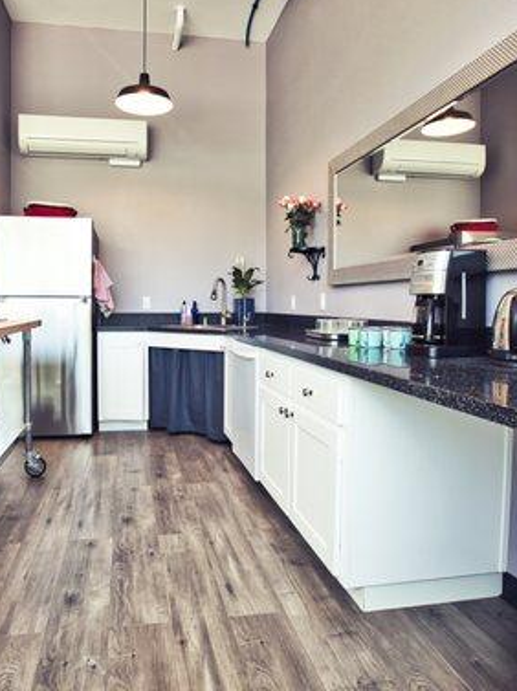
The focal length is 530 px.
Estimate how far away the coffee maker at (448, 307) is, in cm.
190.5
